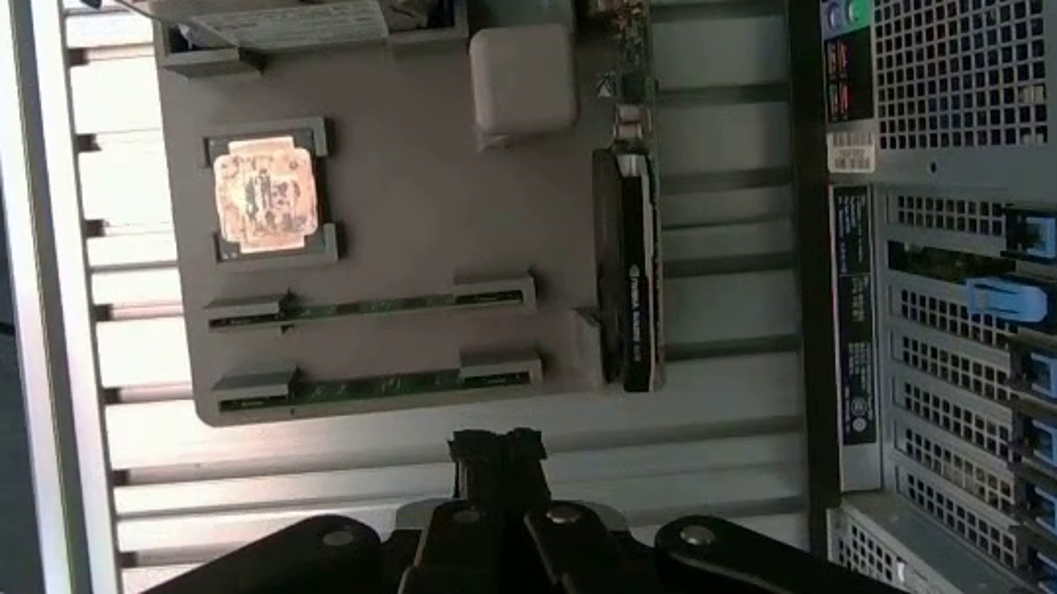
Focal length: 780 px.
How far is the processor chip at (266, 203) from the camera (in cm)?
34.3
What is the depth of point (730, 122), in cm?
36.0
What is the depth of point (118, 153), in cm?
35.5
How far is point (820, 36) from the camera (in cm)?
34.1
